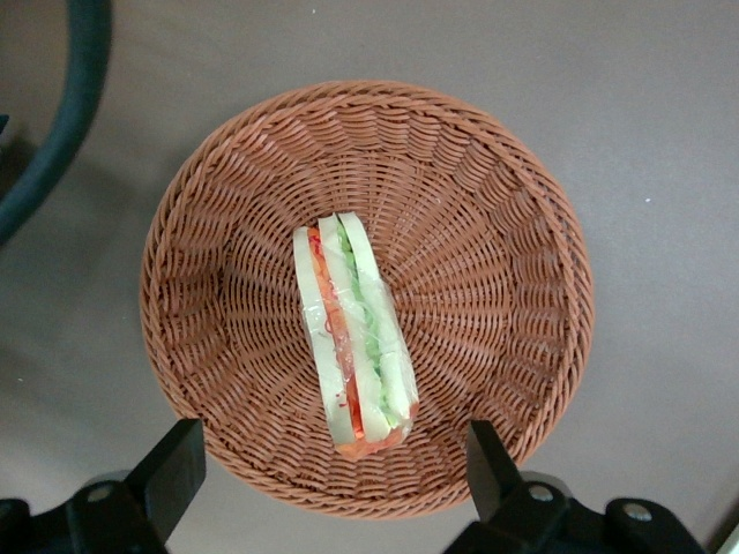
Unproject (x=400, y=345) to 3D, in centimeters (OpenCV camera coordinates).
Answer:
(1.5, 3.5, 25.0)

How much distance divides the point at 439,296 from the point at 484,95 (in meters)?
0.143

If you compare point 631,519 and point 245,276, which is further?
point 245,276

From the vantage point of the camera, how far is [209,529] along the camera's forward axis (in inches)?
15.46

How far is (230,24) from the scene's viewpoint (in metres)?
0.310

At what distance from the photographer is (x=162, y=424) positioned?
0.375m

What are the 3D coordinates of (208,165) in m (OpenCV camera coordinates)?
(-0.101, -0.072, 0.274)

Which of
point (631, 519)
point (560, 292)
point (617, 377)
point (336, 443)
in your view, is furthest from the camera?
point (617, 377)

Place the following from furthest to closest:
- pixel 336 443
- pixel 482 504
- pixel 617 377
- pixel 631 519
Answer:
pixel 617 377, pixel 336 443, pixel 482 504, pixel 631 519

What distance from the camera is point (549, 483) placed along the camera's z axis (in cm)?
10.7

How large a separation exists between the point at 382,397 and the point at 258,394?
15.1 centimetres

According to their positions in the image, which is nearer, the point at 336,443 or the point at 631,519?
the point at 631,519

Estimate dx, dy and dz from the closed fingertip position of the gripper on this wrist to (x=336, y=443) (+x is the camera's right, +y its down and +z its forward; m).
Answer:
(-0.006, 0.030, 0.067)

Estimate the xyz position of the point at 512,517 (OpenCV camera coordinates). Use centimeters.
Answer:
(3.0, 5.0, 9.5)

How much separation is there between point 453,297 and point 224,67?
0.754 feet

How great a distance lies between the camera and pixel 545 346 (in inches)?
11.65

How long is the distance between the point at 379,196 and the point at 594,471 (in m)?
0.278

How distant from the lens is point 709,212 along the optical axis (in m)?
0.314

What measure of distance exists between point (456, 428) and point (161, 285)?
9.20 inches

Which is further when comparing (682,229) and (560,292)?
(682,229)

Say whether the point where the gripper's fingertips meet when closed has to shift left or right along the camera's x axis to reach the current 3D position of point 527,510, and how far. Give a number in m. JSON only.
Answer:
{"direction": "right", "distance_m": 0.046}

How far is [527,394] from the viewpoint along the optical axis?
0.994 ft

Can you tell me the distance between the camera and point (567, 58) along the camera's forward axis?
300 mm

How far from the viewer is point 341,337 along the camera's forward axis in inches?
9.74

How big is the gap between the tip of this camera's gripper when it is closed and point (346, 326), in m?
0.092

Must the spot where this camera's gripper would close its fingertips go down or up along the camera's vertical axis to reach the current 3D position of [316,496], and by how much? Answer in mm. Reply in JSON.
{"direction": "down", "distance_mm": 99}

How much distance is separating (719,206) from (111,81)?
443mm
